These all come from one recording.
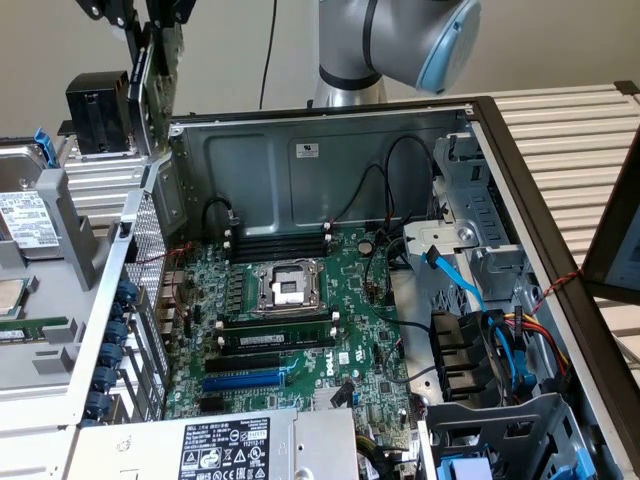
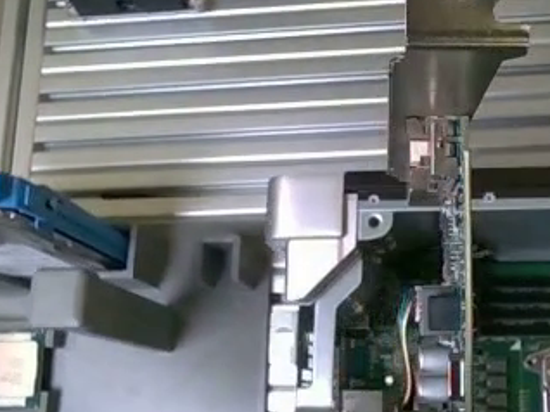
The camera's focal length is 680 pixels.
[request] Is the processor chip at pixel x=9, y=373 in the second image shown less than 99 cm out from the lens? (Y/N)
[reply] Y
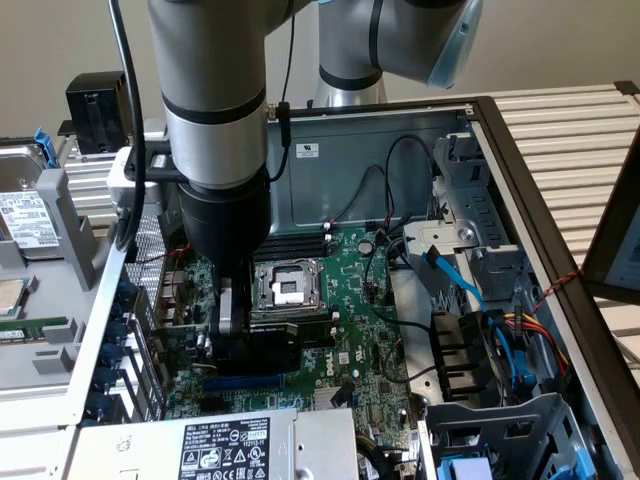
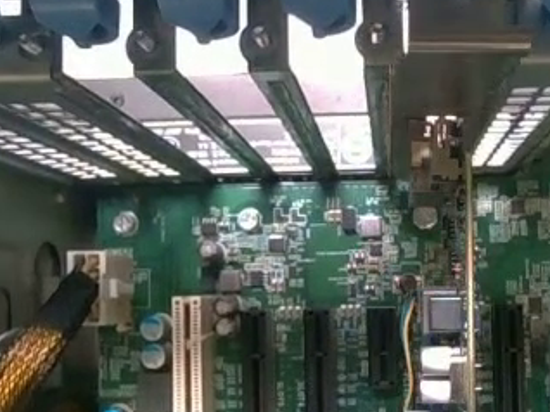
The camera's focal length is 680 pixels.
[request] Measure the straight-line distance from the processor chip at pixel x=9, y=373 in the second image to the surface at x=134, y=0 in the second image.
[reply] around 27.8 cm
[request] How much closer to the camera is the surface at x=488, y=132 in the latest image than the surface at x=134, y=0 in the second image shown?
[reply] 36.9 cm
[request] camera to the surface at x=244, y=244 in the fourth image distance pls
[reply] around 23.2 cm
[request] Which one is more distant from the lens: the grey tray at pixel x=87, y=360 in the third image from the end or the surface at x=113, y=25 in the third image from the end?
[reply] the surface at x=113, y=25 in the third image from the end
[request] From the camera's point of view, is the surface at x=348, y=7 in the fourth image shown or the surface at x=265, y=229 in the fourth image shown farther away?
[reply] the surface at x=265, y=229 in the fourth image shown
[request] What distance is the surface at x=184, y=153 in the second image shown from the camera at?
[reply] around 51.9 cm
